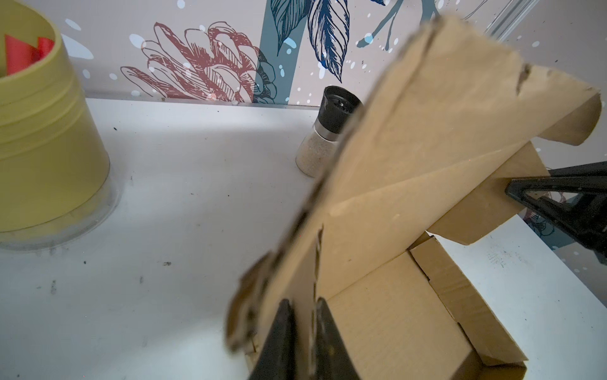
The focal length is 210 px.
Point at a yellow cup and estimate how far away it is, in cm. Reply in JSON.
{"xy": [53, 156], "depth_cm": 15.1}
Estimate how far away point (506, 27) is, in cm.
58.5
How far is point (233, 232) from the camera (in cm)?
26.9
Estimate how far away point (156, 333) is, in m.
0.19
